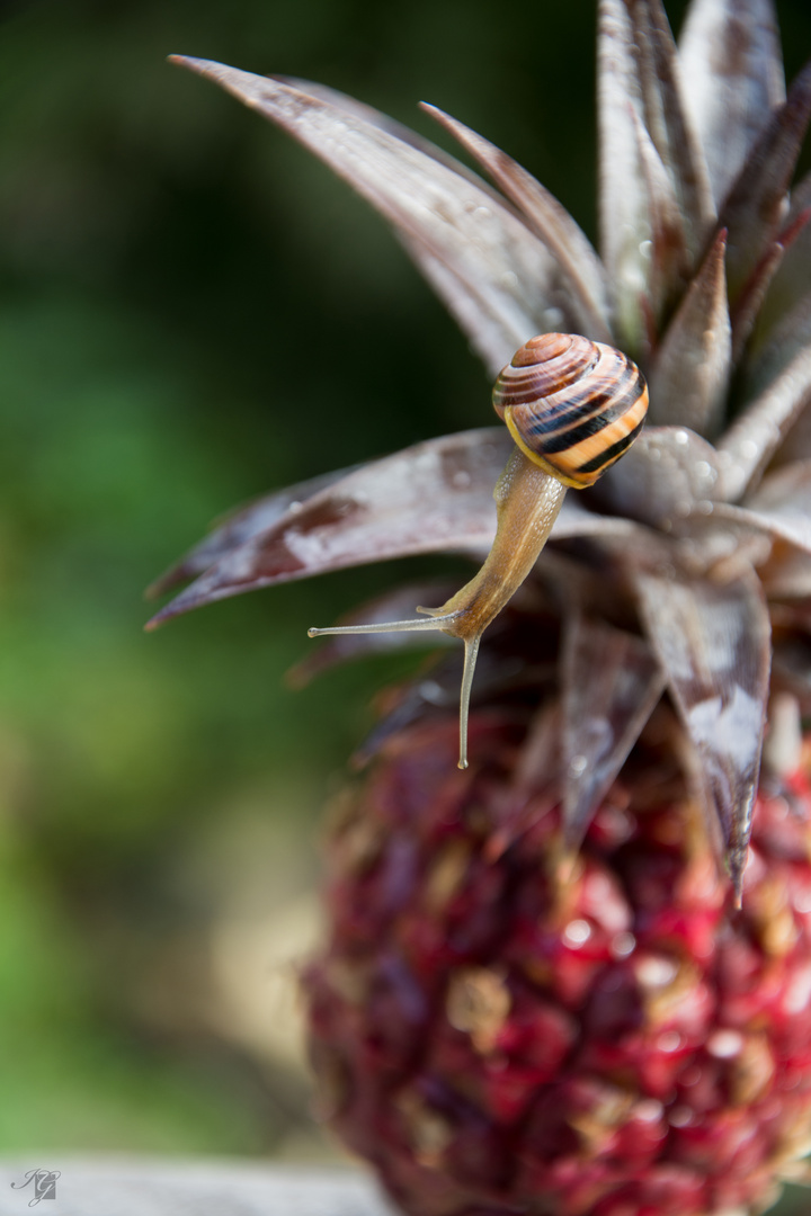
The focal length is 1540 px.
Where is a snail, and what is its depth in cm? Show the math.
Location: (531, 490)
Edges: (461, 768), (603, 348)
Size in the image = sqrt((603 - 461)**2 + (768 - 348)**2) = 443 px
True size ~ 5.6 cm
Distance = focal length * true size / size in the image = 1540 * 5.6 / 443 = 19.5 cm
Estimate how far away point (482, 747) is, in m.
0.269
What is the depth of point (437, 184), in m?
0.230
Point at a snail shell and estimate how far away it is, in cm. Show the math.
Location: (571, 405)
Edges: (515, 355), (624, 450)
Size in the image = sqrt((624 - 515)**2 + (450 - 355)**2) = 145 px
True size ~ 1.8 cm
Distance = focal length * true size / size in the image = 1540 * 1.8 / 145 = 19.1 cm
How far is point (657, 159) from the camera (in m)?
0.229
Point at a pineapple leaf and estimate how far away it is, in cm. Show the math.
Location: (421, 206)
Edges: (177, 56), (563, 325)
Size in the image = sqrt((563 - 177)**2 + (325 - 56)**2) = 470 px
True size ~ 7.1 cm
Distance = focal length * true size / size in the image = 1540 * 7.1 / 470 = 23.3 cm
